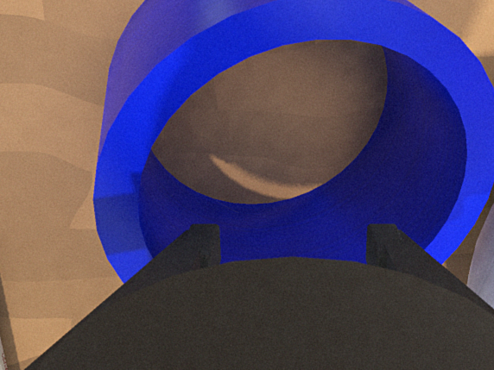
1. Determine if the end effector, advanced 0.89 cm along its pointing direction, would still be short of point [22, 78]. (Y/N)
Y.
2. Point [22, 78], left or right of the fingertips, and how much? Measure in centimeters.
Left by 7.1 cm.
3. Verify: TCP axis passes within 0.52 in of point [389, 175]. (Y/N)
N.
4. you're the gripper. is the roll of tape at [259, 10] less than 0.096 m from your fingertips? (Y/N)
Y.
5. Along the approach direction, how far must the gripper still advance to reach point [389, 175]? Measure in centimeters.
3.5 cm.
